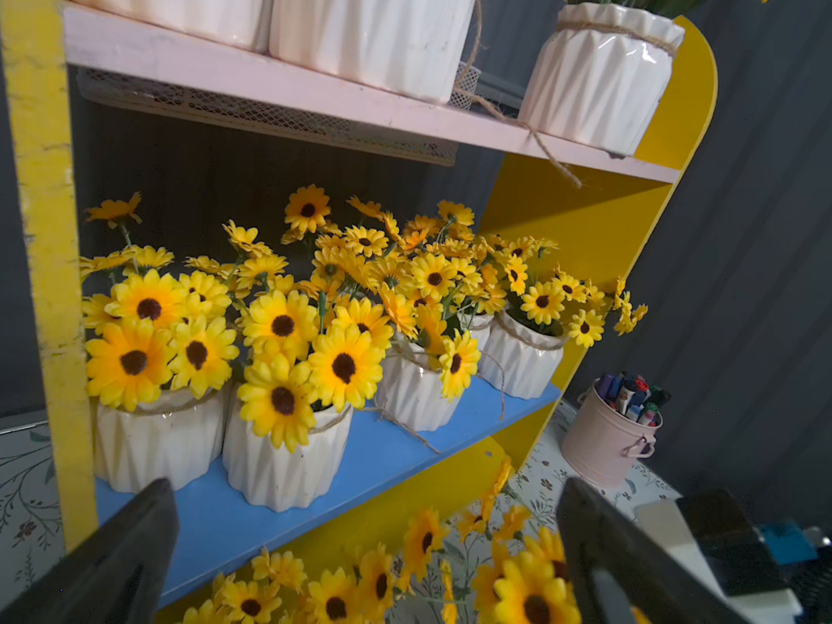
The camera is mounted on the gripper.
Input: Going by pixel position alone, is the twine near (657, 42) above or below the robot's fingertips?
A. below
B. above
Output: B
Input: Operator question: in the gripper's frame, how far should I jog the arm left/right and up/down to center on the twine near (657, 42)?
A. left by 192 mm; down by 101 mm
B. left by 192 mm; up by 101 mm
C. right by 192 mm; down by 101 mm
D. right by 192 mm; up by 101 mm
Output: D
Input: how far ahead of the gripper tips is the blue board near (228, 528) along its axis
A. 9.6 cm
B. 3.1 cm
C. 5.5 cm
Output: A
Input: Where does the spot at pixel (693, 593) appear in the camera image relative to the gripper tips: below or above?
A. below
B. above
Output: A
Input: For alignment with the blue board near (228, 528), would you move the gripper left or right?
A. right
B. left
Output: B
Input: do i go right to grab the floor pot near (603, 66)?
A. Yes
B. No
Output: A
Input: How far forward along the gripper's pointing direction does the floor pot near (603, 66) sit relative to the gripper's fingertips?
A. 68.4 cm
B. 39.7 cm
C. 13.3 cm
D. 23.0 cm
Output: D
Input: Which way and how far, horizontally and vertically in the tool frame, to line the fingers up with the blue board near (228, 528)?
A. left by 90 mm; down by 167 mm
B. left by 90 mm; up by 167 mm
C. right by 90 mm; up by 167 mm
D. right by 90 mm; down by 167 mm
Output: A
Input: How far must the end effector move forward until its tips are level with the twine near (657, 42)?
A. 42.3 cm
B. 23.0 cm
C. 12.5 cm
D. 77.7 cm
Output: B
